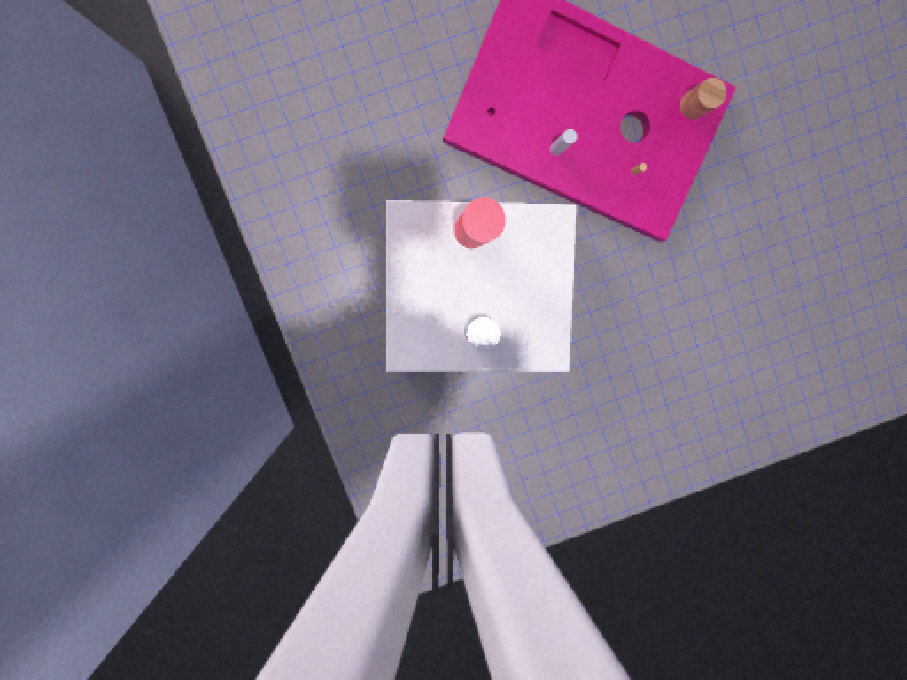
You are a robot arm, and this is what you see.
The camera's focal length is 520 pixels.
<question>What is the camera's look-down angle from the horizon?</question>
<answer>about 82°</answer>
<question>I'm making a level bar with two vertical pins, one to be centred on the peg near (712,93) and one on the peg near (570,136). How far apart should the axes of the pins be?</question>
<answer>about 91 mm</answer>
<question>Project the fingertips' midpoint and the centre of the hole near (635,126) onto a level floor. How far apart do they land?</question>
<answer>about 187 mm</answer>
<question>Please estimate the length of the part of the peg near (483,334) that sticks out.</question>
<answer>about 17 mm</answer>
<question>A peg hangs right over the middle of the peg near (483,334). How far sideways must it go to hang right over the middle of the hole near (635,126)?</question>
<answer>about 161 mm</answer>
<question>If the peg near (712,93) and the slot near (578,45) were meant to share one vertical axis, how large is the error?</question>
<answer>about 82 mm</answer>
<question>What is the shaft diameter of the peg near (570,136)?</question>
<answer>about 8 mm</answer>
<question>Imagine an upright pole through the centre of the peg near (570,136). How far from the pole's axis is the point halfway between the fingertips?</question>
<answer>about 144 mm</answer>
